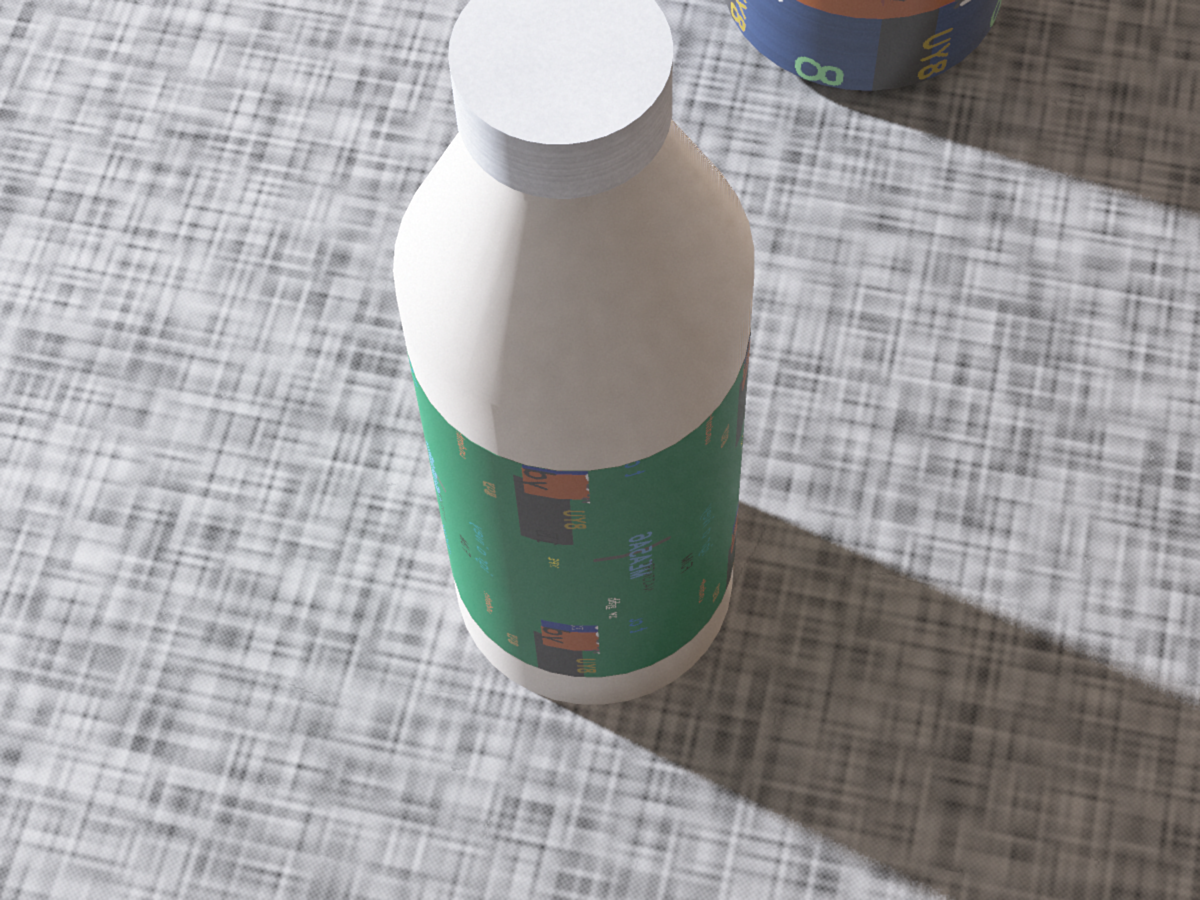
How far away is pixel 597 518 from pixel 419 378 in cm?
3.7

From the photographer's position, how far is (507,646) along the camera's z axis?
1.413 feet

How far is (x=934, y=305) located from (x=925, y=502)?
0.047 m

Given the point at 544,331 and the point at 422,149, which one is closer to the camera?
the point at 544,331

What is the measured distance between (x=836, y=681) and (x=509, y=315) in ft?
0.486

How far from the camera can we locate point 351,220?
0.497m

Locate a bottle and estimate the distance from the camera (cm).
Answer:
(579, 350), 32.8 cm

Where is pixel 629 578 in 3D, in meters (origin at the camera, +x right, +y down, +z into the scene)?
(0.005, 0.022, 0.392)

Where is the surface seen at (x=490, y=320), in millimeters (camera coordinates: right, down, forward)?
(-16, -19, 329)

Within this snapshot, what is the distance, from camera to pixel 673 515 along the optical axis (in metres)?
0.377

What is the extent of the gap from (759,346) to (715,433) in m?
0.119

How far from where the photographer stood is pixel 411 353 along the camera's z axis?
0.354 m

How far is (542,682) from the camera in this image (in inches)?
17.29

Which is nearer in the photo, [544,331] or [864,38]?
[544,331]

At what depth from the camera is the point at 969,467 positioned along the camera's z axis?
466 millimetres

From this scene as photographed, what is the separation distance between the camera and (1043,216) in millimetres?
493

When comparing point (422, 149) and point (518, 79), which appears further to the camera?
point (422, 149)

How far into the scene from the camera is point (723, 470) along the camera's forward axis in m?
0.382
